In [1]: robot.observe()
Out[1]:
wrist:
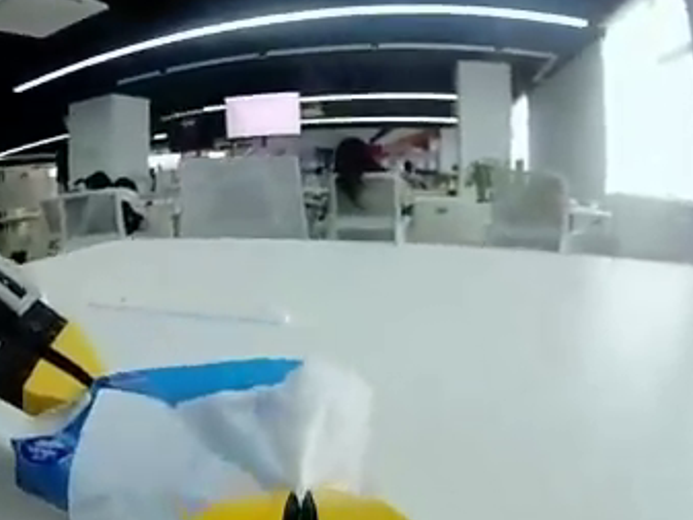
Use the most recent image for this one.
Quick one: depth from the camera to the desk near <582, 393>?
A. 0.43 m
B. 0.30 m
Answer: B. 0.30 m
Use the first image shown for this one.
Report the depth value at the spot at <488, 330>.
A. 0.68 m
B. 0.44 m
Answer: B. 0.44 m
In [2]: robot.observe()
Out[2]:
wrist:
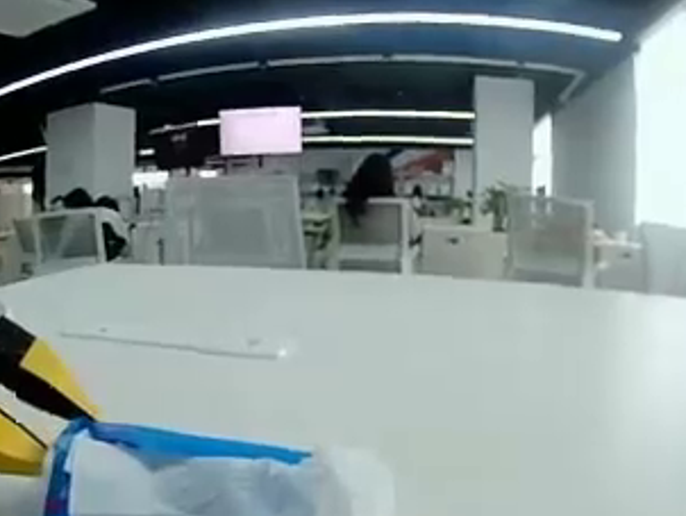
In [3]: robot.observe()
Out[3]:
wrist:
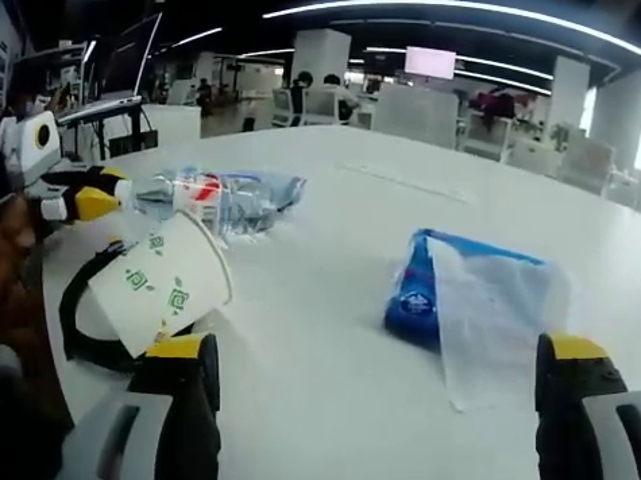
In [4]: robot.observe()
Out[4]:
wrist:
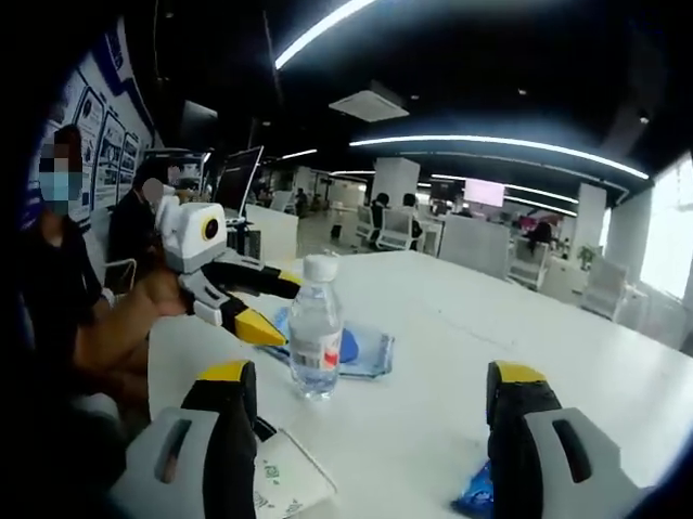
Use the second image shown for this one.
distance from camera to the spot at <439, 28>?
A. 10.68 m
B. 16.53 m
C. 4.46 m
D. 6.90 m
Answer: C. 4.46 m
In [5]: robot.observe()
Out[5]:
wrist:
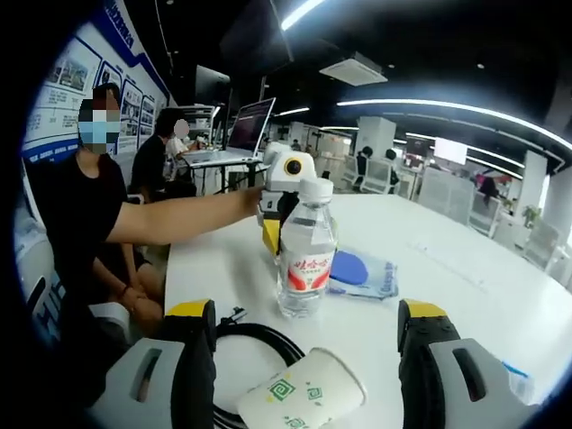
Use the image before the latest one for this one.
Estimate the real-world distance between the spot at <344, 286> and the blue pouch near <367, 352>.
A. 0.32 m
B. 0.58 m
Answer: A. 0.32 m
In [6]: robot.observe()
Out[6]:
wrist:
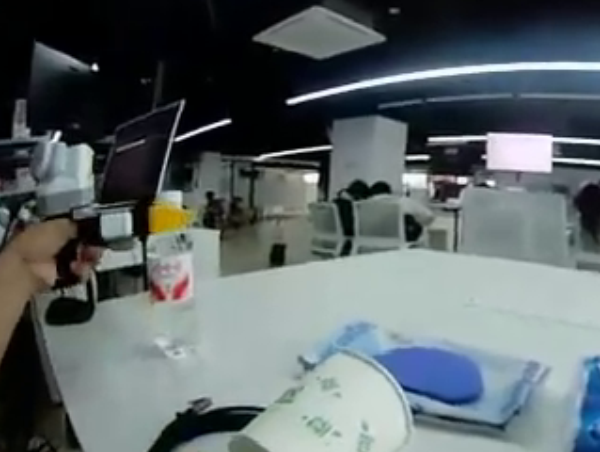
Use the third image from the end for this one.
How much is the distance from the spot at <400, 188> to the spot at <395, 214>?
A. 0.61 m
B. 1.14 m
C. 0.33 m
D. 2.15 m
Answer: D. 2.15 m
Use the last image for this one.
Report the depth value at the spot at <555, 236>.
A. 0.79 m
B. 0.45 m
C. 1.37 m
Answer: C. 1.37 m
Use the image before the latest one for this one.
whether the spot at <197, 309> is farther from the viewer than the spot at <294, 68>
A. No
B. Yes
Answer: A. No
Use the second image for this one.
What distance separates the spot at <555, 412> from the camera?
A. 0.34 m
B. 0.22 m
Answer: A. 0.34 m
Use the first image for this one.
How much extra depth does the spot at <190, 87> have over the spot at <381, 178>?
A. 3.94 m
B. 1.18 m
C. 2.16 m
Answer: C. 2.16 m
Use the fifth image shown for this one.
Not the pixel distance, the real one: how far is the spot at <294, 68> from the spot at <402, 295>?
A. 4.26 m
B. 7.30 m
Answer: A. 4.26 m
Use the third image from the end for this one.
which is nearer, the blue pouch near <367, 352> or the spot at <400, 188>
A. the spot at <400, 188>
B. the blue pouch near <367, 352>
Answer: B. the blue pouch near <367, 352>
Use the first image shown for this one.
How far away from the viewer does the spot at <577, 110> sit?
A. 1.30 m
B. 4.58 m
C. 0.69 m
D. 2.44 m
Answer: B. 4.58 m
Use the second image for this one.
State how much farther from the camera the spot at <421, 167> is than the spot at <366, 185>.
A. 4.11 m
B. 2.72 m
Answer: B. 2.72 m
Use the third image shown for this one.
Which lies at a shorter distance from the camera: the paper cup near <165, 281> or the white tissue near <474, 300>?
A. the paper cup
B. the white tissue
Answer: A. the paper cup
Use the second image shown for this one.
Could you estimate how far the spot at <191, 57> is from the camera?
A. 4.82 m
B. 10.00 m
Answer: A. 4.82 m
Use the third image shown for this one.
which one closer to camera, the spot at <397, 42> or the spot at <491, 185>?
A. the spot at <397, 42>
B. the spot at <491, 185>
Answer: B. the spot at <491, 185>
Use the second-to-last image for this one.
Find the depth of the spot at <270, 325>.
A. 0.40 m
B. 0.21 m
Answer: B. 0.21 m
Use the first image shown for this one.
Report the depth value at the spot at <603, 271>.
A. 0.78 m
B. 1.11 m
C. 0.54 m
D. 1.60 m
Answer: A. 0.78 m
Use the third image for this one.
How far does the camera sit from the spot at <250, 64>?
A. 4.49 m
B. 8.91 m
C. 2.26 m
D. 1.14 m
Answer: A. 4.49 m
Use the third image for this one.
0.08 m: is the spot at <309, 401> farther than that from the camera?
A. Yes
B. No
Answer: A. Yes
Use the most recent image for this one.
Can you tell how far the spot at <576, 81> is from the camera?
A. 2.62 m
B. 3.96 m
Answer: B. 3.96 m
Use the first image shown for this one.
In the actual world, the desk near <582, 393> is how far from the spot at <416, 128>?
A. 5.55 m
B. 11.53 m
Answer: A. 5.55 m
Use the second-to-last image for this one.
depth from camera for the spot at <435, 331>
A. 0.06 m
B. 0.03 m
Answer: A. 0.06 m
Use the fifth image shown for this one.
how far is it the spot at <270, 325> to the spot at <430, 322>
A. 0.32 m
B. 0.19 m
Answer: B. 0.19 m
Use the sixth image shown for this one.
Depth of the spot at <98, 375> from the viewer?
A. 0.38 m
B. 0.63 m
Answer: A. 0.38 m
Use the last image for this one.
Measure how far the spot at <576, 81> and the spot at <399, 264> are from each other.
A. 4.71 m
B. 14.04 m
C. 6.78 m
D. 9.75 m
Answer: A. 4.71 m
